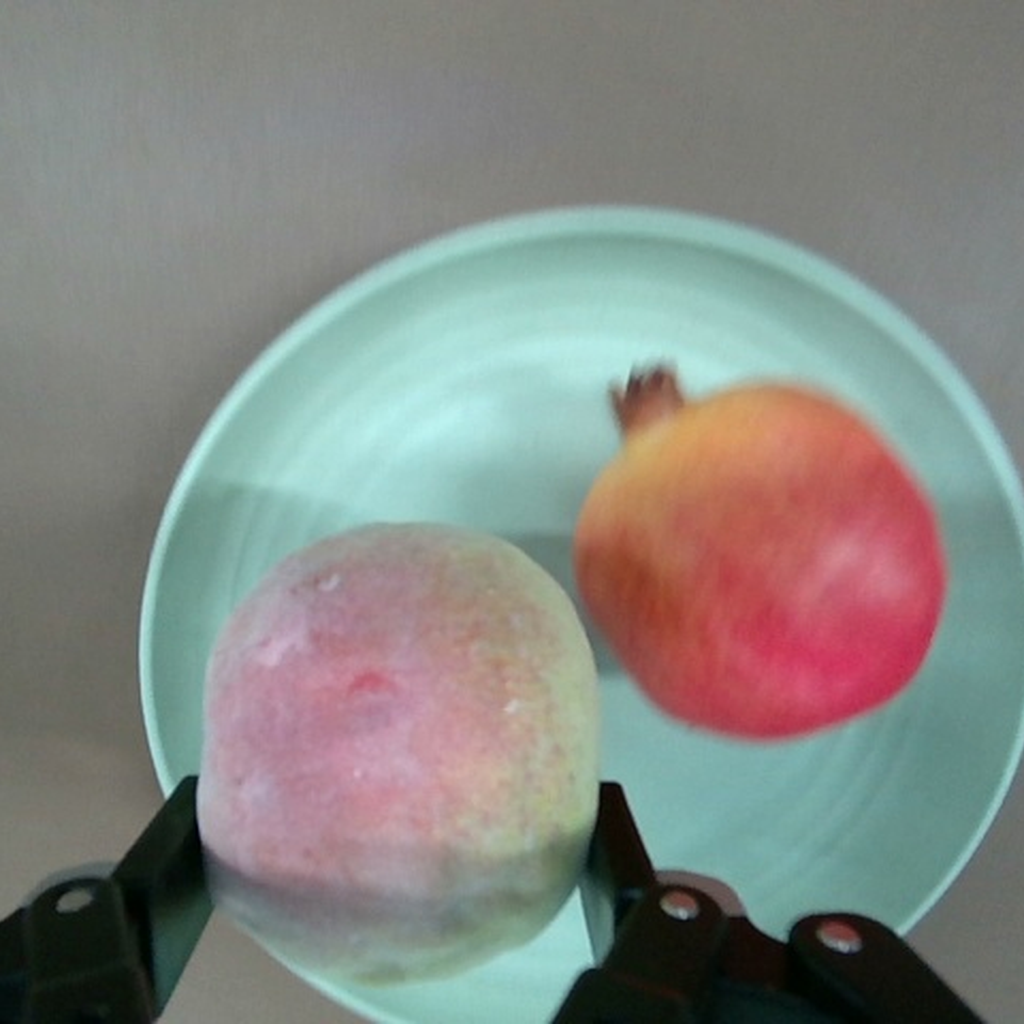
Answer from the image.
After a 180-degree roll of the camera about its lens axis, is the red apple pictured to the left or right of the pale fruit at pixel (400, 747)? -> left
Turn this picture upside down. Is the pale fruit at pixel (400, 747) then on the right or left of the red apple? -> right
